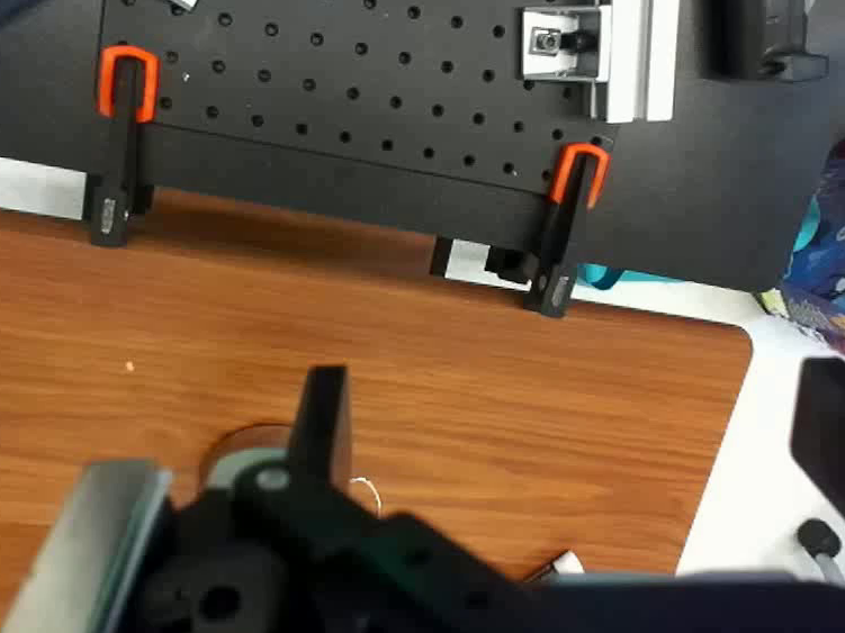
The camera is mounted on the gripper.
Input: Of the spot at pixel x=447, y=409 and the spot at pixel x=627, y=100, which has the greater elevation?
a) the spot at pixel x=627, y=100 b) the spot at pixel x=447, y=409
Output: a)
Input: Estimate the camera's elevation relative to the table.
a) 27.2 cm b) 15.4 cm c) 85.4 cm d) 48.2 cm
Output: d)
